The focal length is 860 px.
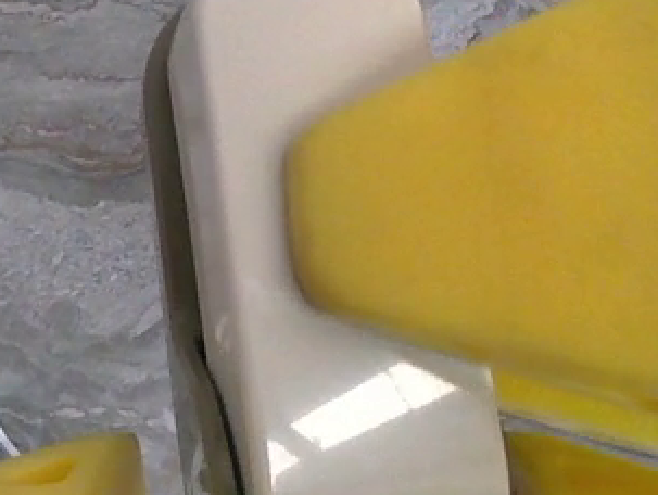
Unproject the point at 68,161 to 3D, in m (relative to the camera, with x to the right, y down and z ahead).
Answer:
(-0.101, -0.033, 0.326)

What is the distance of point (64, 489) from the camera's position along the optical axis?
0.077 meters

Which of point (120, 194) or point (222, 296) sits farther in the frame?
point (120, 194)

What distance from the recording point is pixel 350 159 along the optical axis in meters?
0.066

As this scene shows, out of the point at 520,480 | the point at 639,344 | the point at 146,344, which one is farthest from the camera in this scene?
the point at 146,344

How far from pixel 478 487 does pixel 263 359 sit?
0.82 inches

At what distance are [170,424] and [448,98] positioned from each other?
231mm

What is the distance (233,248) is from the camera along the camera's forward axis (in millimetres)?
68

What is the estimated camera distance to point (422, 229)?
63 mm

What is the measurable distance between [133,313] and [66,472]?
219 millimetres

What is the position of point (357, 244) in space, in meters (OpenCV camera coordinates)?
(0.002, 0.000, 0.066)

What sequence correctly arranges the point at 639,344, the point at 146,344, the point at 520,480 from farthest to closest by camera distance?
1. the point at 146,344
2. the point at 520,480
3. the point at 639,344

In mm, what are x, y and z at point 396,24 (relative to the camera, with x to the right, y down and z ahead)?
(6, -20, 75)

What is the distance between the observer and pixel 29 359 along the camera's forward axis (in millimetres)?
274

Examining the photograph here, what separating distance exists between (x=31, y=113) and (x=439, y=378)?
0.980 ft

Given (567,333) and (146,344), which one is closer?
(567,333)

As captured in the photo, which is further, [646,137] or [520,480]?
[520,480]

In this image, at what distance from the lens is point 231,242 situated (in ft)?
0.225

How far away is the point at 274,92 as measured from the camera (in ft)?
0.231

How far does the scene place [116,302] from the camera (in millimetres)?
296

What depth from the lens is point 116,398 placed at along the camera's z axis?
27.6cm
